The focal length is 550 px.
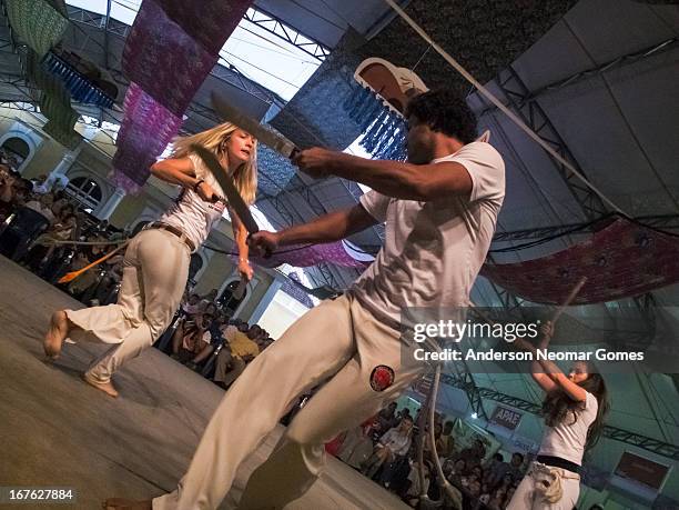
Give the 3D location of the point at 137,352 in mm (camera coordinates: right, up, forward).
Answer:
(-1277, -616, 3441)

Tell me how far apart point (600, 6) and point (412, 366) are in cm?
724

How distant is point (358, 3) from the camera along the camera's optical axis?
31.6 ft

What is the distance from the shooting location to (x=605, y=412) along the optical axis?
382cm

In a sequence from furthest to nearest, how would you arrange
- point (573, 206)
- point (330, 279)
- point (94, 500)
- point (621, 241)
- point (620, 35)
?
1. point (330, 279)
2. point (573, 206)
3. point (620, 35)
4. point (621, 241)
5. point (94, 500)

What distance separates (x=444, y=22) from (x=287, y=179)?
12059 mm

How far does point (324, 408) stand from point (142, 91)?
375 inches

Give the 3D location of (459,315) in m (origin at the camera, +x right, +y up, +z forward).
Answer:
(0.43, -0.21, 1.93)

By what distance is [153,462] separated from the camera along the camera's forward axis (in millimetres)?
2307

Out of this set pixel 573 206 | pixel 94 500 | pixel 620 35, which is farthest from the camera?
pixel 573 206

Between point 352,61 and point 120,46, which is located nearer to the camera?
point 352,61

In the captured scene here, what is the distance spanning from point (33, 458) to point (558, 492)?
3.04 meters

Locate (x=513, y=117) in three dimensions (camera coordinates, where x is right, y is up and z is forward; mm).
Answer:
(1378, 1092, 4332)

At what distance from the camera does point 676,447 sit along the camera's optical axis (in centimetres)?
1128

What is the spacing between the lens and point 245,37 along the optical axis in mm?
13664

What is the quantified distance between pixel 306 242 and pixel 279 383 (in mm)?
638

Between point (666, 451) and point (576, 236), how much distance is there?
498 centimetres

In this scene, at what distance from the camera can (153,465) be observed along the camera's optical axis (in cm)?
228

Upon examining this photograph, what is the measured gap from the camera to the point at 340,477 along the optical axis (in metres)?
6.53

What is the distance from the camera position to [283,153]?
1.61 m

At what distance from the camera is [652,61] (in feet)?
24.1

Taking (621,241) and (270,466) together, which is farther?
(621,241)

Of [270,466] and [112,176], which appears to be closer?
[270,466]
